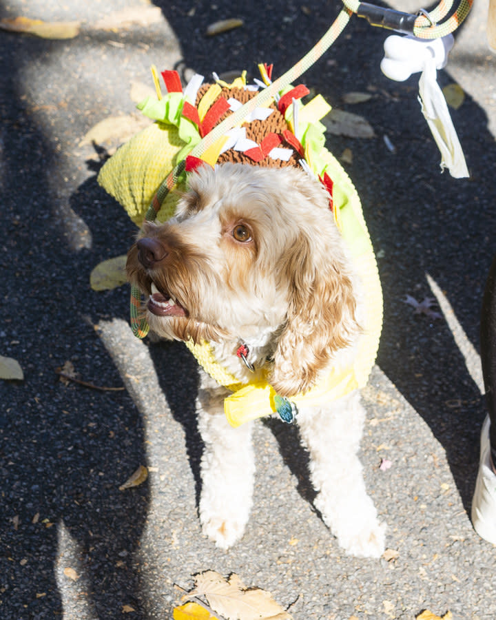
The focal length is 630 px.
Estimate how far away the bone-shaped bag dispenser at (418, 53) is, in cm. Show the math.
Opposite edges: (382, 59), (447, 59)
Real span: about 23.1 cm
Apparent span = 447 - 382 = 65 px
Depth = focal length * real span / apparent span = 630 * 23.1 / 65 = 223.9 cm
